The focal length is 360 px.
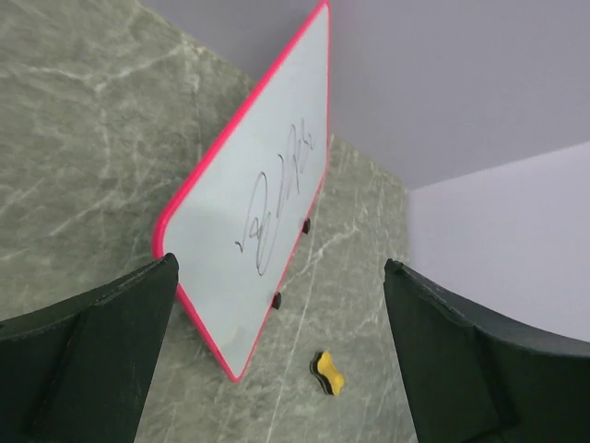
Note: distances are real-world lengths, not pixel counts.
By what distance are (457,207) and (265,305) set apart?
668 mm

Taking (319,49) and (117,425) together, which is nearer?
(117,425)

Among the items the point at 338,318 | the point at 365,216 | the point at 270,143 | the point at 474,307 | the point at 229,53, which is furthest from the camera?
the point at 365,216

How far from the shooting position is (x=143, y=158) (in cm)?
44.4

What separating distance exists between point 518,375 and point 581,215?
0.899 m

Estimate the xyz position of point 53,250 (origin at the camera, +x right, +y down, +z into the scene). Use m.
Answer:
(-0.238, 0.026, 0.353)

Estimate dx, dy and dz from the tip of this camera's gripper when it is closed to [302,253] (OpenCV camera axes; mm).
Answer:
(22, 34, 481)

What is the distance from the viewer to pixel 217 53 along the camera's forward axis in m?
0.572

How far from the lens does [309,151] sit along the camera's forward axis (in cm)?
53.7

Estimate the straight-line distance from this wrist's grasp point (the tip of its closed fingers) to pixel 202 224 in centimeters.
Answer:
14.2

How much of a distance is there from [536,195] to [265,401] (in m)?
0.747

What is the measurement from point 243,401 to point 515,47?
661 mm

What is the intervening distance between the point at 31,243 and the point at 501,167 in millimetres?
955

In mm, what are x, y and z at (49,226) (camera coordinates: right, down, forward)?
(-243, 3, 356)

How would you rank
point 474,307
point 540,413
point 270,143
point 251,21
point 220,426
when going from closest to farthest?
point 540,413, point 474,307, point 270,143, point 220,426, point 251,21

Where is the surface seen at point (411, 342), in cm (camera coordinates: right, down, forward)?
(3.8, 3.8, 11.6)

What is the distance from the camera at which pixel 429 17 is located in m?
0.511

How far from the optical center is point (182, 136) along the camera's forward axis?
0.493 meters

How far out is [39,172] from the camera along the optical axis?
35.8 cm

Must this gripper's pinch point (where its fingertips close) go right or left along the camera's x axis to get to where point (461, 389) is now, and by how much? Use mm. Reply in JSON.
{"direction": "right", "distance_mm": 44}

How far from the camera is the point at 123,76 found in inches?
17.57

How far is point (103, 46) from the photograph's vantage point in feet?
1.426

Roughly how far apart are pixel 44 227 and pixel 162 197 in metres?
0.135

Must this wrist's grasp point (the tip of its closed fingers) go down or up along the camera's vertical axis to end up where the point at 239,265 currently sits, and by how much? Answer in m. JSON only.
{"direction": "down", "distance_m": 0.024}

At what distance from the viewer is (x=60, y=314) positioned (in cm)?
8.6

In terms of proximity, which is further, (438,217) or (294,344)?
(438,217)

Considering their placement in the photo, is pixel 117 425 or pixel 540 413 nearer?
pixel 540 413
